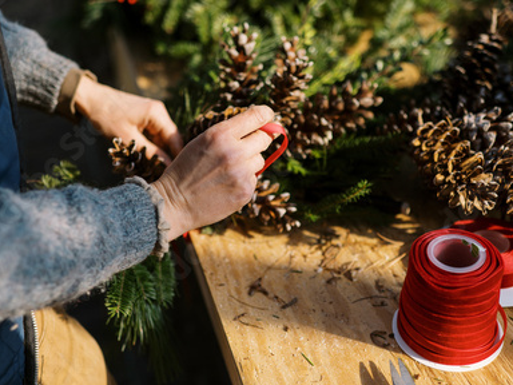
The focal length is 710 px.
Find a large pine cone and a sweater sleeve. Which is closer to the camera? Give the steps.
Large pine cone: pixel (454, 166), depth ~ 68.1 cm
Sweater sleeve: pixel (35, 67), depth ~ 78.8 cm
Depths: 68.1 < 78.8
Closer to the camera: large pine cone
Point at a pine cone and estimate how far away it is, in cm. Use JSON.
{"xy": [290, 91], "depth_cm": 71.8}
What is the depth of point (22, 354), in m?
0.681
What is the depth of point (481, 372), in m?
0.616
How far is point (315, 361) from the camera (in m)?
0.633
